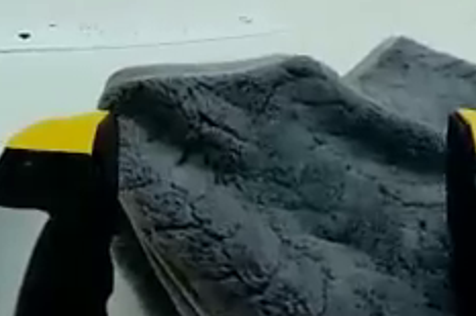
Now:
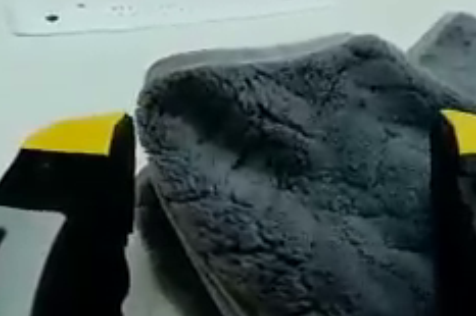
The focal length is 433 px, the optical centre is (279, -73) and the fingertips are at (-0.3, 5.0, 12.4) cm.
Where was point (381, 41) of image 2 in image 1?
[313, 62]
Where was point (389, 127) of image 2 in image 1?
[317, 136]
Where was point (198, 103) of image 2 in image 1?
[147, 108]
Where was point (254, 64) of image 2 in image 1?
[197, 76]
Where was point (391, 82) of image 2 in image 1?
[322, 98]
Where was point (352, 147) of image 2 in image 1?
[282, 152]
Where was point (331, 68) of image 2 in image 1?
[267, 83]
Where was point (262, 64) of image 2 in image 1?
[204, 77]
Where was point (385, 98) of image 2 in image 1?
[316, 112]
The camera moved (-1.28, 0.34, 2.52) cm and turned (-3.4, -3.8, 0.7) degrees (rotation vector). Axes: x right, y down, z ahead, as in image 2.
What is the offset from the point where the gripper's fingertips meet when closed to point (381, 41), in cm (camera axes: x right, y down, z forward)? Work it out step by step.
Match in image 1: (313, 62)
Lens distortion: too large to triangulate
Depth ≈ 17.8 cm
Right of the camera ≈ 4.4 cm
Down from the camera ≈ 4.9 cm
Offset = (right, down, depth) − fingertips = (4.4, 4.9, 17.8) − (-0.3, 5.0, 12.4) = (4.7, -0.1, 5.4) cm
Between the fingers? no
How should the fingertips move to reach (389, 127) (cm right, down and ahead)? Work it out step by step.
Match in image 1: (317, 136)
Lens distortion: too large to triangulate
Depth ≈ 14.3 cm
Right of the camera ≈ 4.0 cm
Down from the camera ≈ 7.4 cm
Offset = (right, down, depth) − fingertips = (4.0, 7.4, 14.3) − (-0.3, 5.0, 12.4) = (4.3, 2.4, 1.9) cm
Between the fingers? no
